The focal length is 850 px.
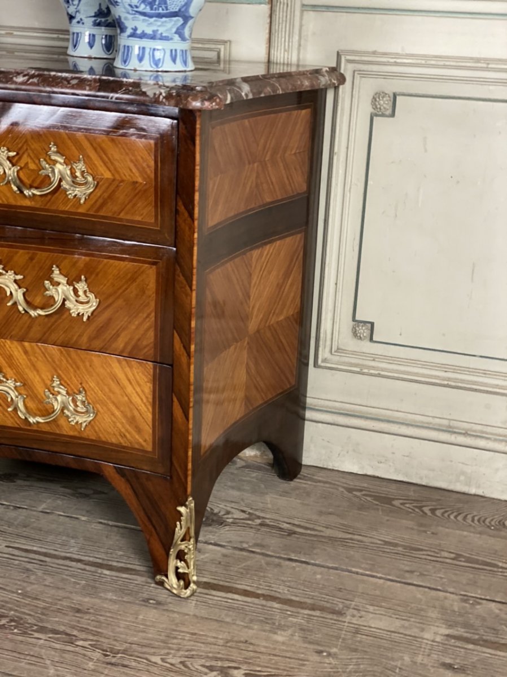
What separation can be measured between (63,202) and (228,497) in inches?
28.8

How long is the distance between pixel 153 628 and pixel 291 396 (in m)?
0.59

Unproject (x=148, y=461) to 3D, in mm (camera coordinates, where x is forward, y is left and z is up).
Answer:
(1416, 174, -204)

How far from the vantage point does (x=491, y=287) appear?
1733 millimetres

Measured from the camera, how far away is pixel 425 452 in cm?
185

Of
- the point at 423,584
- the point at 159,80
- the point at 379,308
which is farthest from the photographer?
the point at 379,308

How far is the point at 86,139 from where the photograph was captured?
1.28m

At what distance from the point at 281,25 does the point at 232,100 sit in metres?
0.54

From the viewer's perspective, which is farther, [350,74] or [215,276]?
[350,74]

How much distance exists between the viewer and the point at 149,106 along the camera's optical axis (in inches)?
48.6

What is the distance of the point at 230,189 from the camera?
4.51 ft

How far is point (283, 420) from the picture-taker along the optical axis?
1.76 metres

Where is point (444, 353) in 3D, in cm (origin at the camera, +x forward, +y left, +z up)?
(179, -40, -3)

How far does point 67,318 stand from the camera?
138cm

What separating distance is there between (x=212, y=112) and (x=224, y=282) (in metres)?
0.29

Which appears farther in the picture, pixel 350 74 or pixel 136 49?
pixel 350 74

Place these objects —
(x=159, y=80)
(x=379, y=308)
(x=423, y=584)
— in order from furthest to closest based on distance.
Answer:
(x=379, y=308) > (x=423, y=584) > (x=159, y=80)

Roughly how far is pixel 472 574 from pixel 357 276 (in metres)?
0.65

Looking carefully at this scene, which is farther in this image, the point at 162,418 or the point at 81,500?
the point at 81,500

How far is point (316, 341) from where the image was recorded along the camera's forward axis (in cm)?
188

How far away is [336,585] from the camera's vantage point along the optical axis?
4.83ft

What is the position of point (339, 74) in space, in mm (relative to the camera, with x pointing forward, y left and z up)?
(1640, -166, 509)

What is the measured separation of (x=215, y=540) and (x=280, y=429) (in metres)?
0.28
